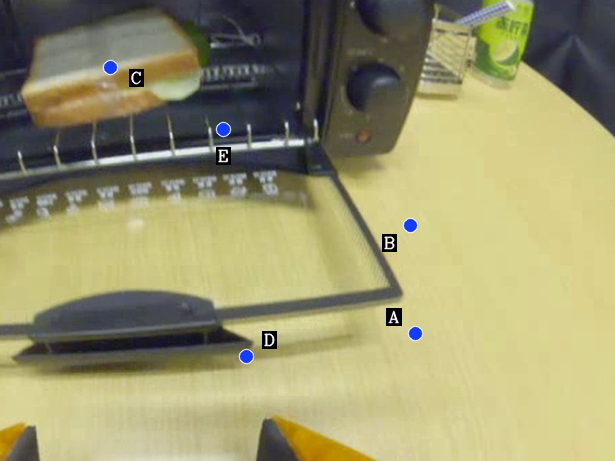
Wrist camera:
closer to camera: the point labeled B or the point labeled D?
Closer: the point labeled D
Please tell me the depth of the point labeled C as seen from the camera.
Roughly 0.228 m.
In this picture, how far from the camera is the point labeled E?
0.297 m.
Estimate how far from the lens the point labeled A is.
Maybe 0.242 m.
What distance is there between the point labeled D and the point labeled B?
Approximately 0.159 m.
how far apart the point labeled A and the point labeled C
roughly 0.252 m
